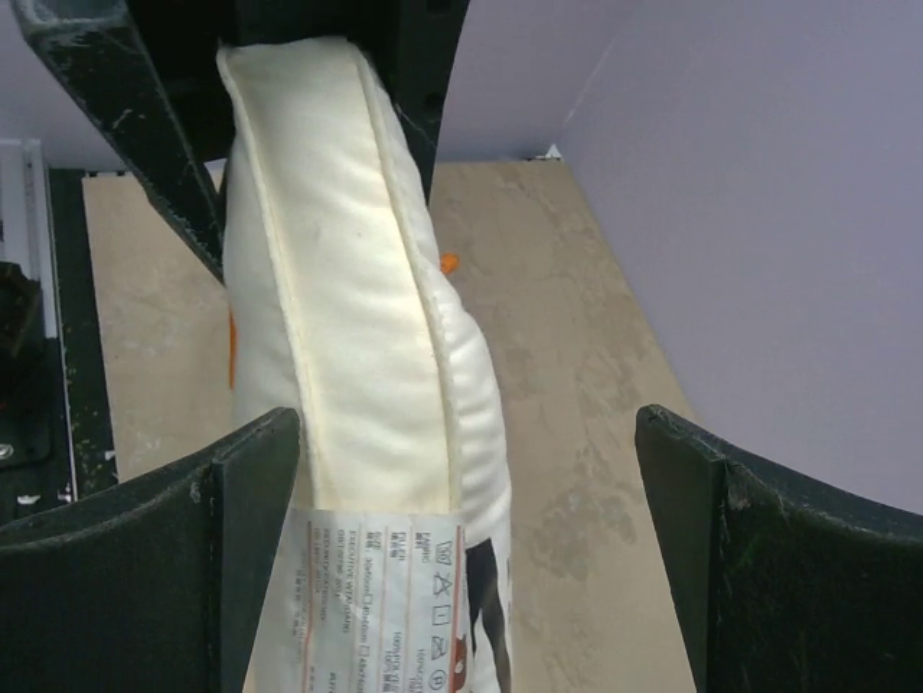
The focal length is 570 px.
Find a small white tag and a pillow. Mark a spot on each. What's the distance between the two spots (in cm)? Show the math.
Small white tag: at (377, 585), depth ≈ 14.0 cm
Pillow: at (356, 335), depth ≈ 15.6 cm
Offset across the image ≈ 6.3 cm
Depth offset = 15.6 − 14.0 = 1.6 cm
Straight-line distance = √(offset across the image² + depth offset²) = √(6.3² + 1.6²) = 6.5 cm
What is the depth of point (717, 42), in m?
0.685
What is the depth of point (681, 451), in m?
0.118
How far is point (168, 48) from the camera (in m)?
0.161
